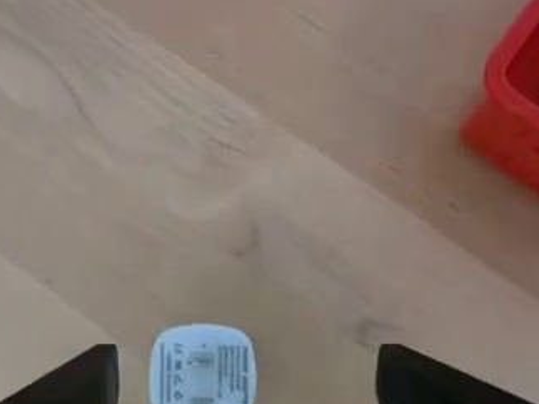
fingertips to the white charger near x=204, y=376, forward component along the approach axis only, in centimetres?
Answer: It's 2.9 cm.
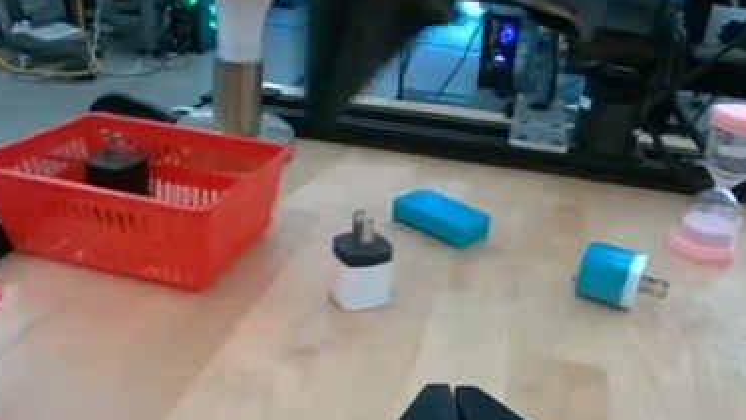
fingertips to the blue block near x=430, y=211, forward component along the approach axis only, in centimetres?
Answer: It's 33.4 cm.
